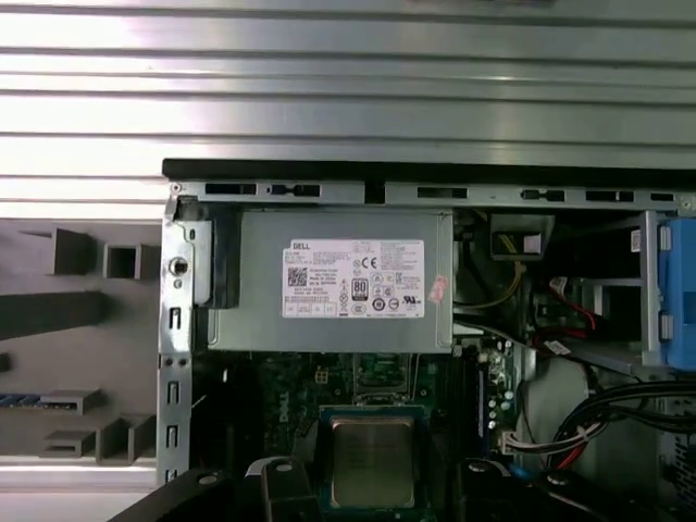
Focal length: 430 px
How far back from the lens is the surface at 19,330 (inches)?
11.2

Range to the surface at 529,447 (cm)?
33.6

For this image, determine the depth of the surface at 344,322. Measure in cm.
23.6

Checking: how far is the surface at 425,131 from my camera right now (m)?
0.402

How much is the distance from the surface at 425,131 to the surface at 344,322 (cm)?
24.1

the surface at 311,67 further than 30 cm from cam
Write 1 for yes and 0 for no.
1

